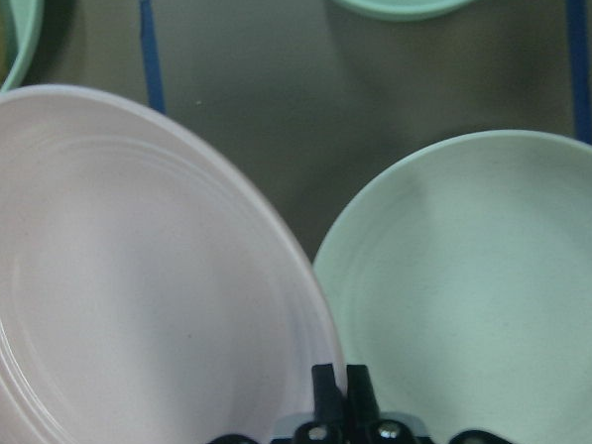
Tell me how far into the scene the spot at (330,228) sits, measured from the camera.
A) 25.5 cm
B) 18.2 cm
A

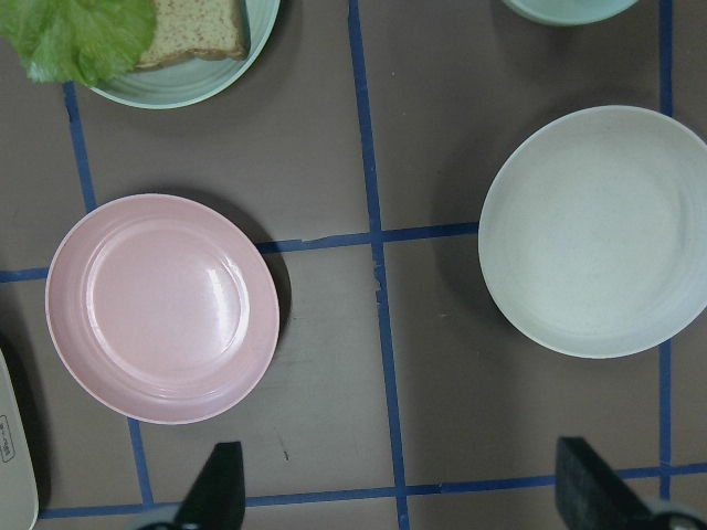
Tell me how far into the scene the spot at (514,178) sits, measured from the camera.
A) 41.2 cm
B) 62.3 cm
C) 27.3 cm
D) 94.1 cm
A

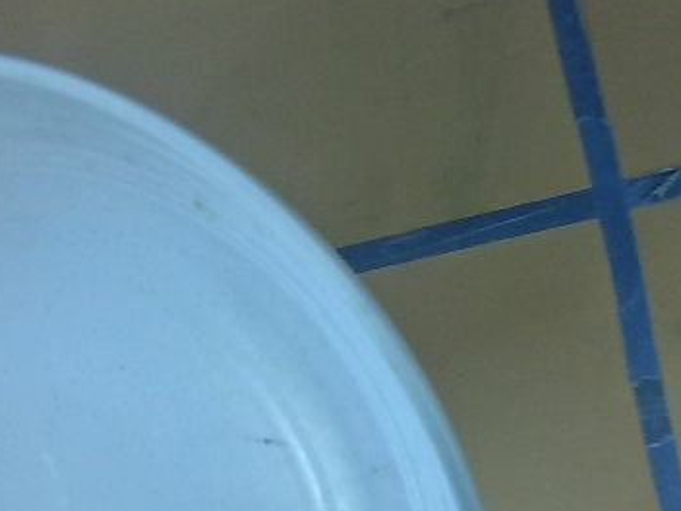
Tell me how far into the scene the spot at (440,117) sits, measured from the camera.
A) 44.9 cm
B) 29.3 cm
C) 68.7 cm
B

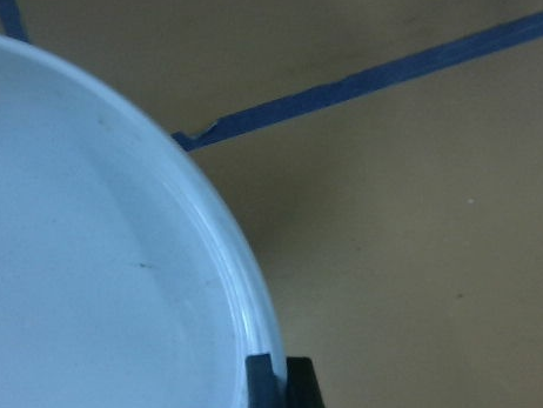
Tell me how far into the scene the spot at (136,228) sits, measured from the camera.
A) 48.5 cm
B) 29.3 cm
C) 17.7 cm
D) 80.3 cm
C

